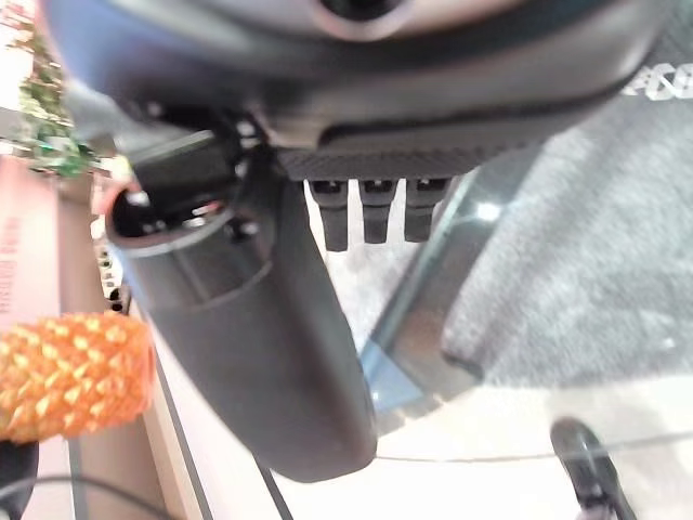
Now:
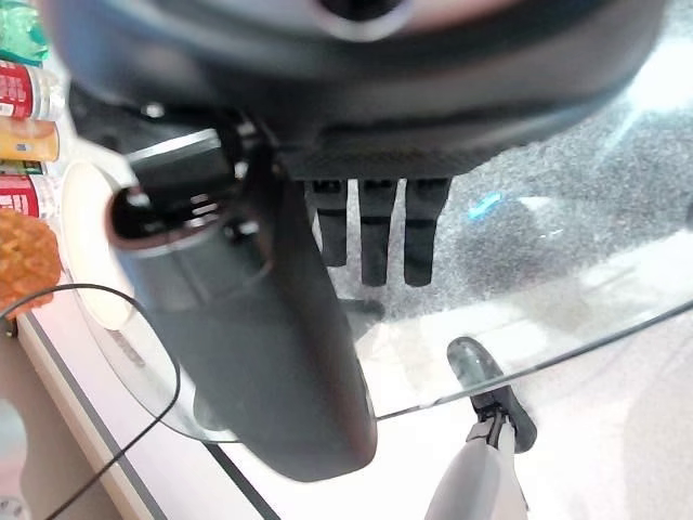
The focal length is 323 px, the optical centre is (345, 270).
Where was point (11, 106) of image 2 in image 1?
hidden
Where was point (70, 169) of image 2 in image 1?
hidden
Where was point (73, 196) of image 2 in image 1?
hidden
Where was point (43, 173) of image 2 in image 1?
hidden
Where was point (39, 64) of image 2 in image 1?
hidden
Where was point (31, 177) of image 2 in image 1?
hidden
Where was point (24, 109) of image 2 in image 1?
hidden
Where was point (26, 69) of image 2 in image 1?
hidden
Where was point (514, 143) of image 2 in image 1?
on the gripper
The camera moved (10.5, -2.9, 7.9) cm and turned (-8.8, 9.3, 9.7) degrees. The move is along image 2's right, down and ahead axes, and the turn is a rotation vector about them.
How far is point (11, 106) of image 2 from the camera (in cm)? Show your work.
Same point in image 1: hidden, so can't triangulate
Depth ≈ 33.9 cm
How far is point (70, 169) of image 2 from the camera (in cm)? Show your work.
Same point in image 1: hidden, so can't triangulate
Depth ≈ 33.0 cm
